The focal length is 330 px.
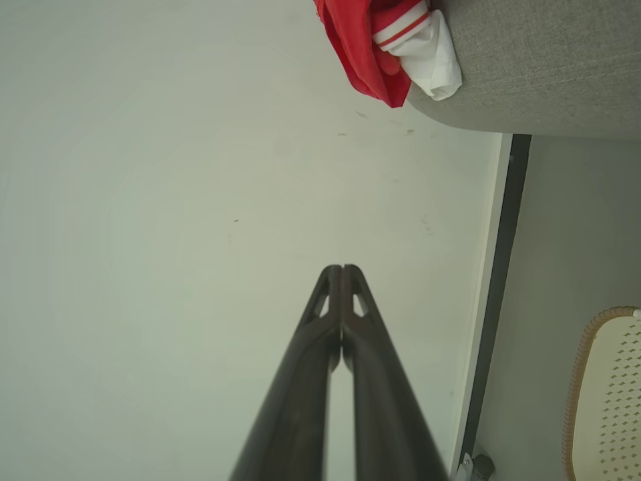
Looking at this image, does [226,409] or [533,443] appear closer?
[533,443]

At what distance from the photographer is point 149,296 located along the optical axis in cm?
69.3

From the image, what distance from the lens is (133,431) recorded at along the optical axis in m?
0.816

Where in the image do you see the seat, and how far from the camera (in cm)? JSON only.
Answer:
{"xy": [594, 59], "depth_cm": 14.7}

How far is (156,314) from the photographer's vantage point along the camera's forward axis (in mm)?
707

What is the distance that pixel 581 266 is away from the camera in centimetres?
50.0

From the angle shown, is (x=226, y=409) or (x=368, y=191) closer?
(x=368, y=191)

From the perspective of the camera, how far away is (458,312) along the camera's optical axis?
0.730 metres

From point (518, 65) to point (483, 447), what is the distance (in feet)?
3.166

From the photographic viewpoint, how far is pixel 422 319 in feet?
2.406

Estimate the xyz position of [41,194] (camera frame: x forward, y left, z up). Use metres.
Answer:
(0.609, 0.487, 0.080)

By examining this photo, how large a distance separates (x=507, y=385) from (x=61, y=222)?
3.249 feet

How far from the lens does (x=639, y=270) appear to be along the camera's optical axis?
1.305ft

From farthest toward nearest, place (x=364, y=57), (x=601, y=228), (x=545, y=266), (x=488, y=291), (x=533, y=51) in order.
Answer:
(x=488, y=291) → (x=545, y=266) → (x=601, y=228) → (x=364, y=57) → (x=533, y=51)

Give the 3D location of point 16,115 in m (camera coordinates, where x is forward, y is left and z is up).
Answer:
(0.564, 0.489, 0.201)

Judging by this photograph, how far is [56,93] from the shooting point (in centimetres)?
56.0

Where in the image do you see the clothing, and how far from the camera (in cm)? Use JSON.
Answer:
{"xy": [388, 40], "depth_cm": 26.4}

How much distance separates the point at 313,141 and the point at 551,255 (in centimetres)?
49.3

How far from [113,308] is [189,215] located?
268 mm
